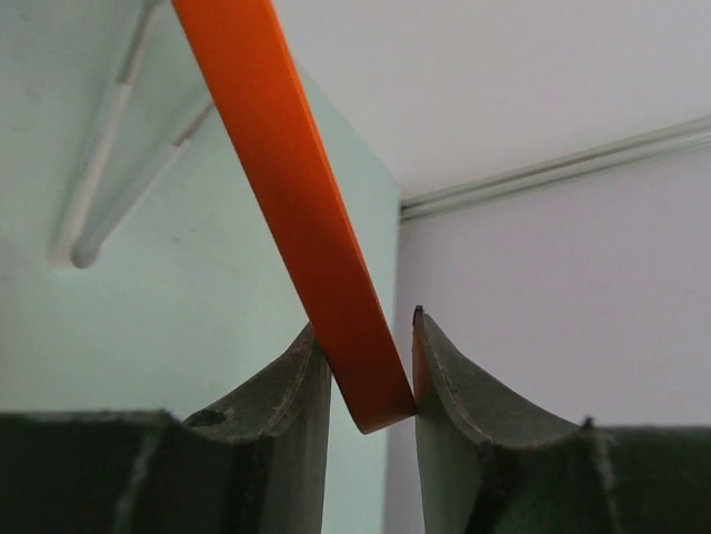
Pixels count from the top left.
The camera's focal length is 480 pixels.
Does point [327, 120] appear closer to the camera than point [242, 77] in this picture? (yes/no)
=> no
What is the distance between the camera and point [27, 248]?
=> 302mm
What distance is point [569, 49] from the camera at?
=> 536mm
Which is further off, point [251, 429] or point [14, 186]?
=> point [14, 186]
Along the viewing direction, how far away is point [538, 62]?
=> 559mm
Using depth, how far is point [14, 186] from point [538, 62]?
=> 535mm
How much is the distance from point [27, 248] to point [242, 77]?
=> 278mm
